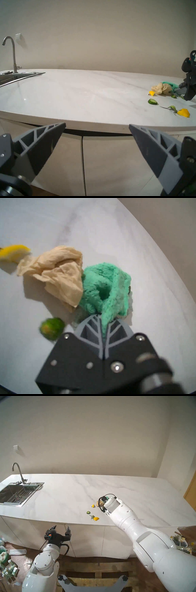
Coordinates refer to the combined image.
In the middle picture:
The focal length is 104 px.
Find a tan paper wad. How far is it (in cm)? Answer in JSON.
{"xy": [55, 273], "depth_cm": 8.6}
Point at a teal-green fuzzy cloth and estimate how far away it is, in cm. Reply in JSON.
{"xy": [103, 287], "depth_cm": 10.7}
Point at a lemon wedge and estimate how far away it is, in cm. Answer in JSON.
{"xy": [11, 252], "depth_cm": 8.5}
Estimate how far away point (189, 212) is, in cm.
51.8
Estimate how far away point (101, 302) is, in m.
0.103
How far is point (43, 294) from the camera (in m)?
0.100
